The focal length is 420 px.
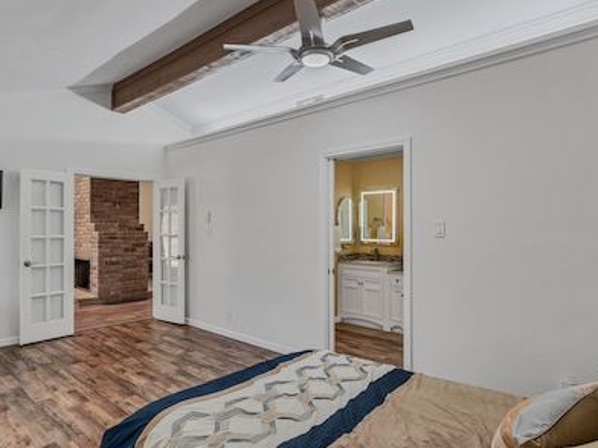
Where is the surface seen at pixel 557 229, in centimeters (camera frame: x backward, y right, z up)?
(-295, 168, -4)

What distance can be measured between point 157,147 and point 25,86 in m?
1.90

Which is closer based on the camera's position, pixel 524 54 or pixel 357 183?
pixel 524 54

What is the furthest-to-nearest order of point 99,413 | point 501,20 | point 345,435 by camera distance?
1. point 501,20
2. point 99,413
3. point 345,435

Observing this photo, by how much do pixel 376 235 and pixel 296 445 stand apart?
16.1 ft

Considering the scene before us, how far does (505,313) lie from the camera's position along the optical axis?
314 centimetres

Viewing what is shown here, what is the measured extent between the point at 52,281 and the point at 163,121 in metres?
2.72

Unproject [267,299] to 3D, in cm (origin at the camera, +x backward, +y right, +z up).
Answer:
(-463, -37, -85)

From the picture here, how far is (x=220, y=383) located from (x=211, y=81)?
13.4ft

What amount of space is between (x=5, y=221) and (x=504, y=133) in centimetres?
495

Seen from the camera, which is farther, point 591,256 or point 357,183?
point 357,183

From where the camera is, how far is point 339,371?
2.21 m

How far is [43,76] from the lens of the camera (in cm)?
406

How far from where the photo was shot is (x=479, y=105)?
3251mm

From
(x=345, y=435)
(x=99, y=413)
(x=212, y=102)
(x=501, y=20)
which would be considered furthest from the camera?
(x=212, y=102)

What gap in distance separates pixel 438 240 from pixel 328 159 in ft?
4.33

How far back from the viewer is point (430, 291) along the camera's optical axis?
348cm

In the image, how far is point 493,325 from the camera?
126 inches

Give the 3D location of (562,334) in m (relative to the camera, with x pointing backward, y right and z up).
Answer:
(-2.93, 1.70, -0.73)

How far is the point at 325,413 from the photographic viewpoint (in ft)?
5.77

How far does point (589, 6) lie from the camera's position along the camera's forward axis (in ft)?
11.3

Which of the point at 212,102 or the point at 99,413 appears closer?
the point at 99,413

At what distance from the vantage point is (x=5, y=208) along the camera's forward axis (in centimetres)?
440
